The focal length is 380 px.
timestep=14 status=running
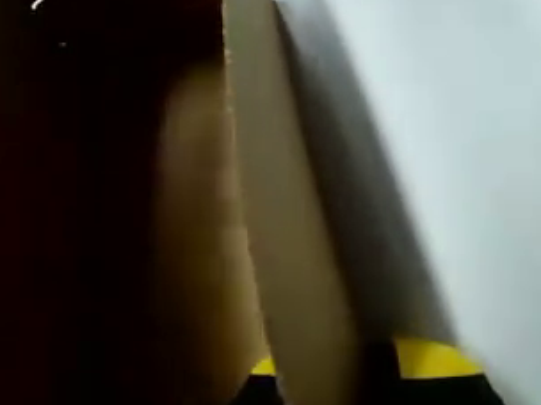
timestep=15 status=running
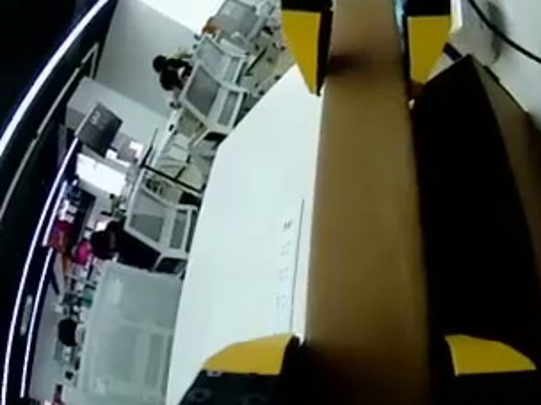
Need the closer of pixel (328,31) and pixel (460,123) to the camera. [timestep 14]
pixel (460,123)
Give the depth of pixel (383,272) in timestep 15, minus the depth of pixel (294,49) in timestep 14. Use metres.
-0.088 m
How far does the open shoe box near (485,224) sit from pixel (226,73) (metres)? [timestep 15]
approx. 3.728 m
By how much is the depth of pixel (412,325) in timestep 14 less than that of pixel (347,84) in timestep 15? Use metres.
0.044 m
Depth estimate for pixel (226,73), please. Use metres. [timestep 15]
approx. 3.606 m
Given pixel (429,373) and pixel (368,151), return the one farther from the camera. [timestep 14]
pixel (368,151)
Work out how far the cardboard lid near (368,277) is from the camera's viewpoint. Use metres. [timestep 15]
approx. 0.118 m
